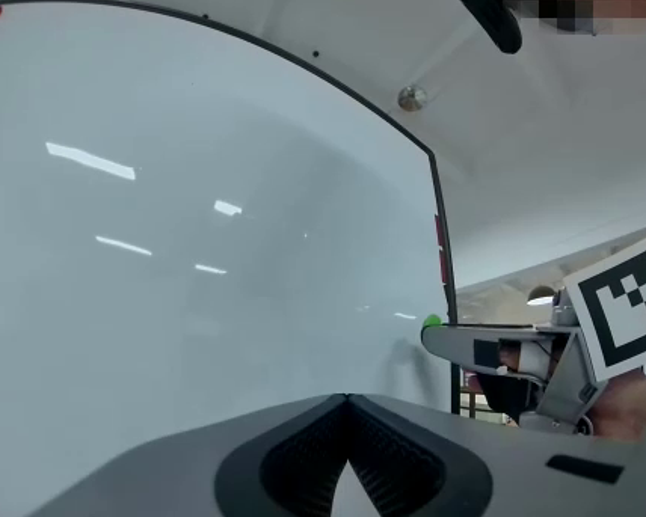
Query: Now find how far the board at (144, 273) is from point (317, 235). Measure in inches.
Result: 5.5 inches
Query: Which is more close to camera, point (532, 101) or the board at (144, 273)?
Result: the board at (144, 273)
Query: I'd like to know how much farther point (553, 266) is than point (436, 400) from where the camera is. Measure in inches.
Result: 58.0 inches
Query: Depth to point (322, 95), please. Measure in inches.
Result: 11.4 inches
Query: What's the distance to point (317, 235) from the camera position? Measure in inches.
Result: 8.3 inches
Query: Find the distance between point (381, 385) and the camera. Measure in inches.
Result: 7.5 inches
